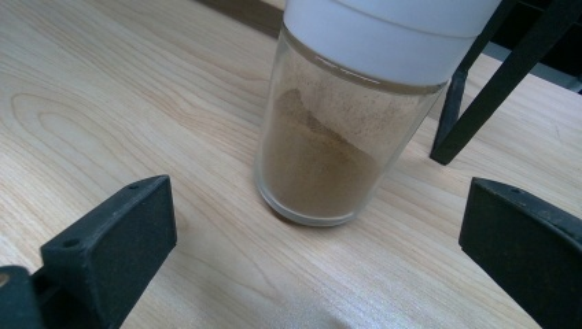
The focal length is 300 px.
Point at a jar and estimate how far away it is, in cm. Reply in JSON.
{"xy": [367, 61], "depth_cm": 5.1}
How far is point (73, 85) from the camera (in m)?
0.111
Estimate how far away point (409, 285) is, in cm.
8.6
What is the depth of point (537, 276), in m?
0.043
